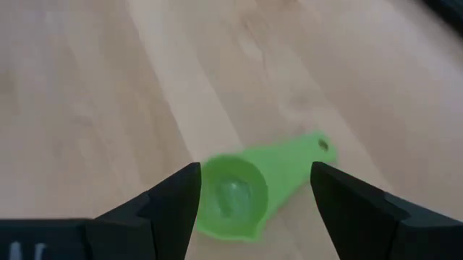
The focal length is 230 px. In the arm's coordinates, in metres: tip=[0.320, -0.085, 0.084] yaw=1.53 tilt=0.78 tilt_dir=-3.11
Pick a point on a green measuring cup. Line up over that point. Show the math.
Green measuring cup: at (232, 221)
Going straight down, the gripper lands at: (254, 189)
Gap right in the image ~ -0.014 m
Gap up in the image ~ -0.020 m
Image right, in the arm's axes = (cos(yaw), sin(yaw)) = (cos(1.53), sin(1.53)) = (0.041, 0.999)
Image up, in the arm's axes = (-sin(yaw), cos(yaw)) = (-0.999, 0.041)
Move = gap right * image right + gap up * image up = -0.014 * (0.041, 0.999) + (-0.020) * (-0.999, 0.041) = (0.019, -0.015) m
Target = tip + move = (0.320, -0.085) + (0.019, -0.015) = (0.339, -0.100) m
Length of the move = sqrt(0.019**2 + (-0.015)**2) = 0.024 m
Lined up to begin with (within 0.02 m)? 0.024 >= 0.02, so no
